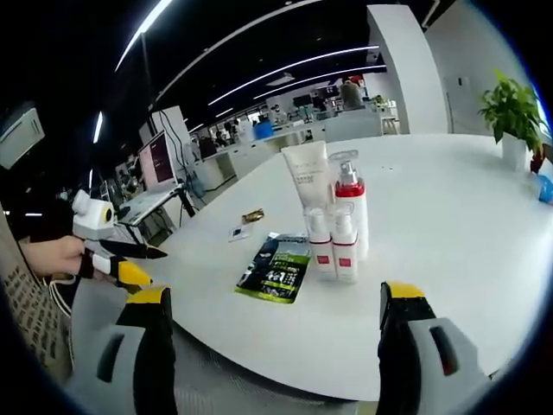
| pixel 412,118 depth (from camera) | 175 centimetres |
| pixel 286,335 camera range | 19 centimetres |
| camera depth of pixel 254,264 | 33 centimetres |
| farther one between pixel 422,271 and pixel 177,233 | pixel 177,233 |
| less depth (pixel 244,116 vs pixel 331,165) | pixel 331,165 |
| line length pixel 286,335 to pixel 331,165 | 23 centimetres |
